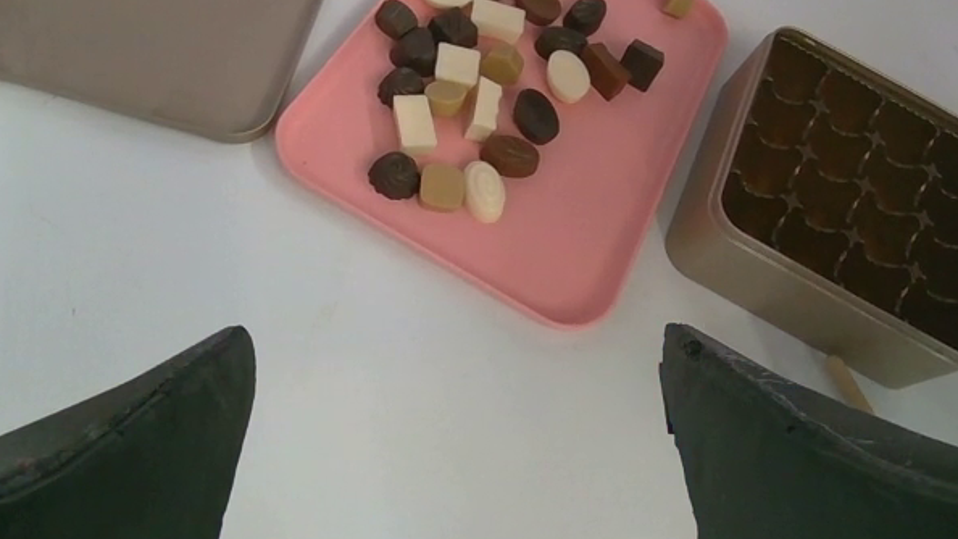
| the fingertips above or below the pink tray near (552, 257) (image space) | below |
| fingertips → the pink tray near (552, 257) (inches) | 11 |
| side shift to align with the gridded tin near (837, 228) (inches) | right 9 |
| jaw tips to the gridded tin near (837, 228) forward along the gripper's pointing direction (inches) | 8 |
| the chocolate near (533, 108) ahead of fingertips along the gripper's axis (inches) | 10 |
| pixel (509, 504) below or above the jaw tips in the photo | below |
